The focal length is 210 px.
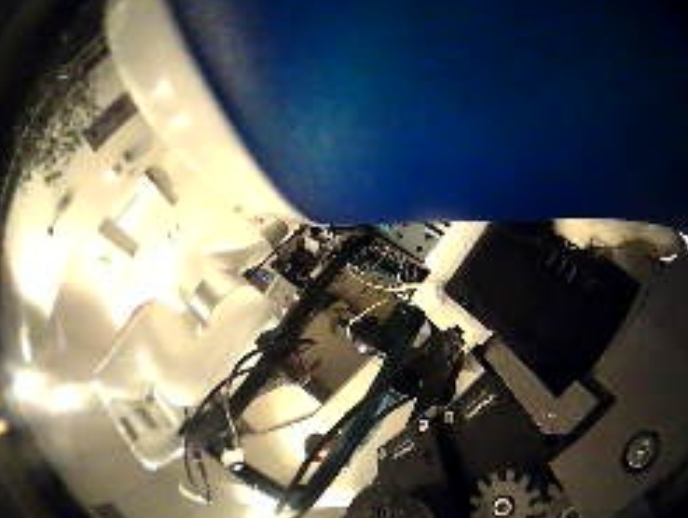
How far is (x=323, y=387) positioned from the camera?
3.841 m

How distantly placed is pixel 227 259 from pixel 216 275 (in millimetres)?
32

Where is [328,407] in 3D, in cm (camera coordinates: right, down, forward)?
(-35.6, 258.5, 329.3)

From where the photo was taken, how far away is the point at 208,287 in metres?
0.259

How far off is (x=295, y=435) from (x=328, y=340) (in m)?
1.944

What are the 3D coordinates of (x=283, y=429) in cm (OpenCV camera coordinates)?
(-117.7, 297.3, 309.4)

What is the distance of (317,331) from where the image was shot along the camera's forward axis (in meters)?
4.337

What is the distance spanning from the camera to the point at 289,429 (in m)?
3.101

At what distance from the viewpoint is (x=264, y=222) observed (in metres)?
0.319

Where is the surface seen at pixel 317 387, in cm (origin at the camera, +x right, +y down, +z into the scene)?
(-59.6, 251.9, 383.8)

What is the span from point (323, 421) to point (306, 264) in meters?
3.698

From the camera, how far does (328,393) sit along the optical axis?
12.439ft

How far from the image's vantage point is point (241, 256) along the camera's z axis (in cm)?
30.3

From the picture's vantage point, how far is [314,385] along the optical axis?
386.5 centimetres

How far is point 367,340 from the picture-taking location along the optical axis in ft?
3.687

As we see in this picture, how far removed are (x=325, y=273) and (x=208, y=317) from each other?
193mm
